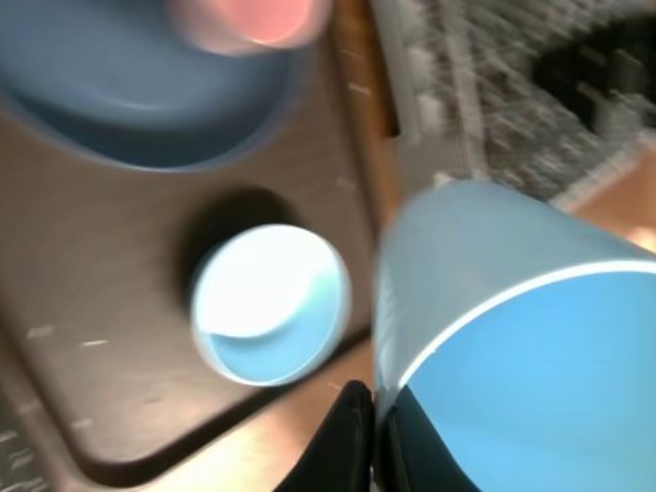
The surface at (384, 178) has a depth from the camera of seventeen inches.
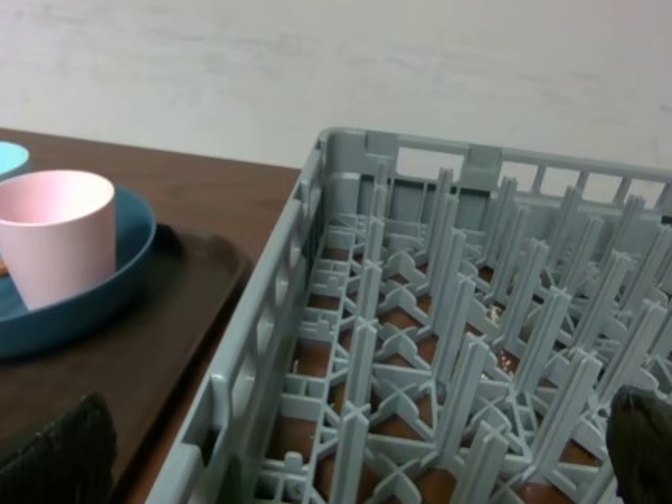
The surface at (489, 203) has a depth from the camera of eighteen inches.
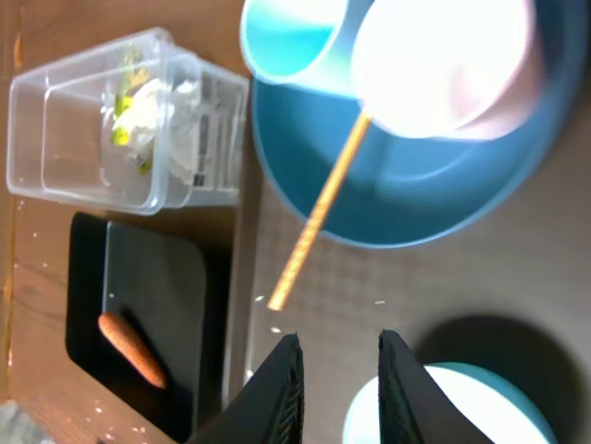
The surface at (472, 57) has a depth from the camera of six inches.
